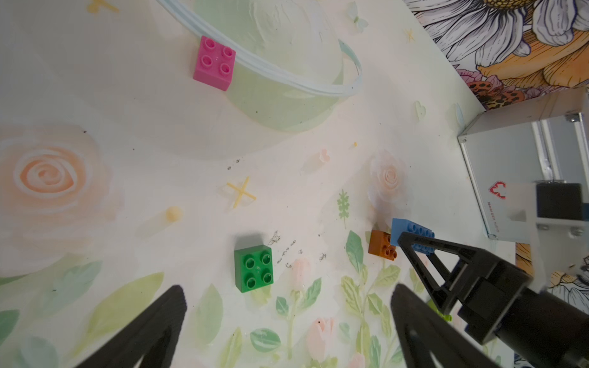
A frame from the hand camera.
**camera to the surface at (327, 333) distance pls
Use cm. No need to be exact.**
26 cm.

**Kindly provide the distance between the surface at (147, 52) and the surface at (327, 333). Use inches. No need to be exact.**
13 in.

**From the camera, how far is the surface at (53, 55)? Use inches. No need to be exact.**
6 in.

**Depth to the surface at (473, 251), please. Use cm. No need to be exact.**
20 cm.

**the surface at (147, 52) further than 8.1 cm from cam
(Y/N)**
Y.

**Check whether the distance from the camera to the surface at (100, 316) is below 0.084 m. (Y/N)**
N.

